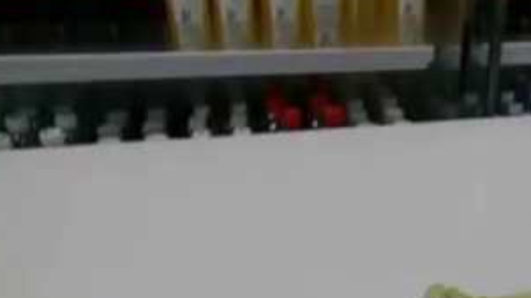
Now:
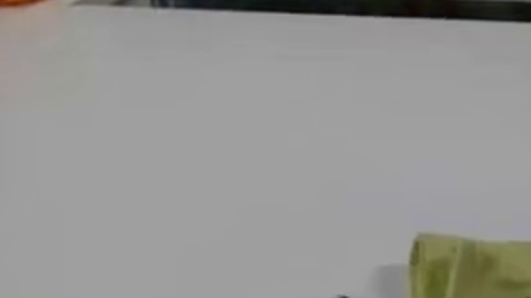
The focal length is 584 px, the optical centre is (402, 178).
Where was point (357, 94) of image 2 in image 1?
[317, 266]
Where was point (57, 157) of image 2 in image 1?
out of view
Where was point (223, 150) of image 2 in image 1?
out of view
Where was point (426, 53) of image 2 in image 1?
[371, 182]
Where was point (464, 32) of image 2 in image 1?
[399, 143]
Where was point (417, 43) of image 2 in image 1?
[353, 167]
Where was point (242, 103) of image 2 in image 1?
out of view
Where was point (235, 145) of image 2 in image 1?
out of view
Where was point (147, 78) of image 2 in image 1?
out of view
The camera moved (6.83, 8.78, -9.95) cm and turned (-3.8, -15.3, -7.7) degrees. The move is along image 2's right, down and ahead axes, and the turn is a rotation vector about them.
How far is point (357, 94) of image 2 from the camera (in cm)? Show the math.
In image 1: (317, 266)
Lens distortion: small
With the camera's turn undone = (317, 266) rotated by (3.8, 15.3, 7.7) degrees = (465, 225)
Disparity in y = 225 - 94 = 131 px
Pixels from centre = 225 - 178 = 47 px
Depth = (focal length * move down - pixels from centre * move ahead) / disparity = (584 * 8.78 - 47 * (-9.95)) / 131 = (5127.52 - (-467.65)) / 131 = 5595.17 / 131 = 42.7 cm
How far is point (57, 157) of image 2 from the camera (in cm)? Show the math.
In image 1: out of view, so can't triangulate
Depth ~ 33.5 cm
